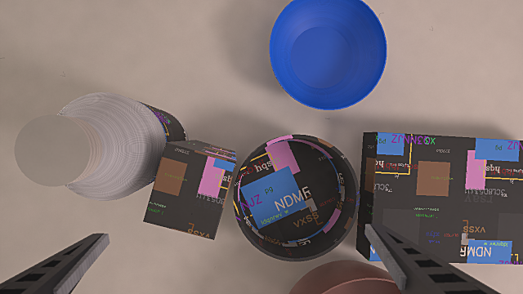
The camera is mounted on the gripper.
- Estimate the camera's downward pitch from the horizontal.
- ~85 degrees.
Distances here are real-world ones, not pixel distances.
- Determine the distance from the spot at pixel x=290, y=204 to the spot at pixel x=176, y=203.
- ~6.5 inches.
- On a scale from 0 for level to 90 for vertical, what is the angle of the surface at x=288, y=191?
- ~0 degrees.
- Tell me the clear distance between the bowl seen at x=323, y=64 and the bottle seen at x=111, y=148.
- ~3.8 inches.
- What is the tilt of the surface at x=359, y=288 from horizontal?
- ~0 degrees.
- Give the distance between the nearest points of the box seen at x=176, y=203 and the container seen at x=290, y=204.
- ~0.3 inches.
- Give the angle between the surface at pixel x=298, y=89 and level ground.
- ~40 degrees.
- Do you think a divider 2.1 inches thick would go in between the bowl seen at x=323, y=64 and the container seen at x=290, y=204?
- No.
